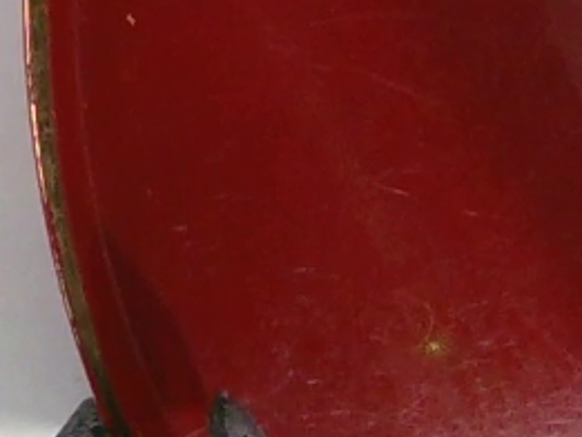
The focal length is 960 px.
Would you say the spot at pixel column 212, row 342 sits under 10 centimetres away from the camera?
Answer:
No
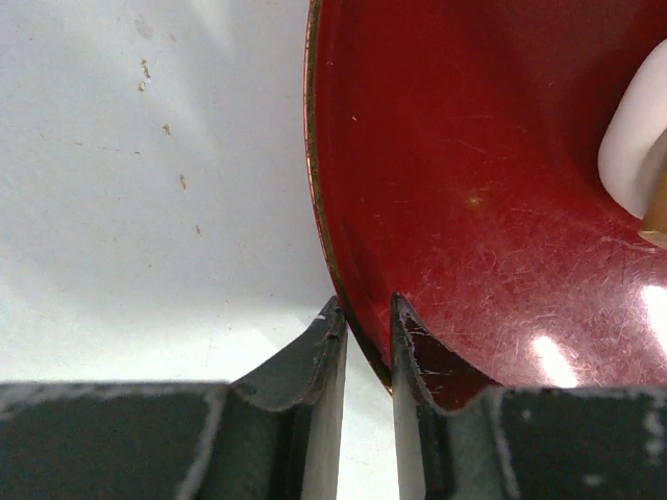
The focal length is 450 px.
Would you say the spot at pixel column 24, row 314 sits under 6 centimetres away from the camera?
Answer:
No
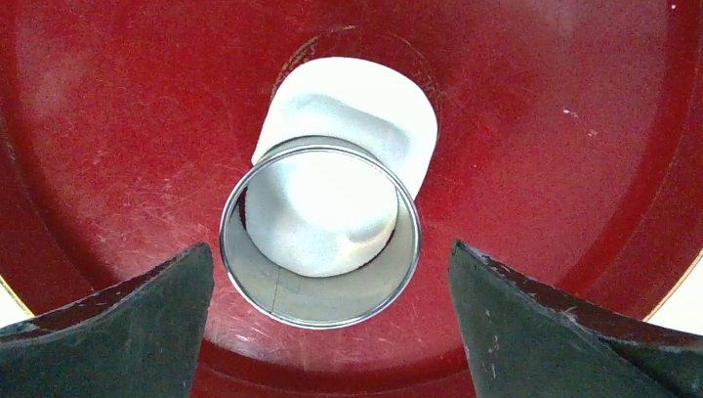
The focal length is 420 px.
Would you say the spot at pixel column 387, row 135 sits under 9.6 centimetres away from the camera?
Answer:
No
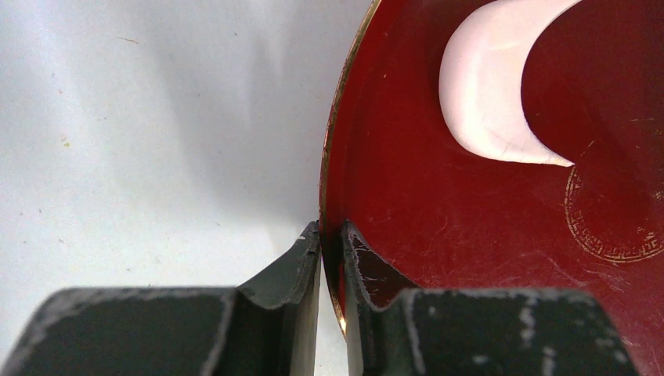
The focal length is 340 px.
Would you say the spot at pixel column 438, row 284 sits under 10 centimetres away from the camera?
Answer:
No
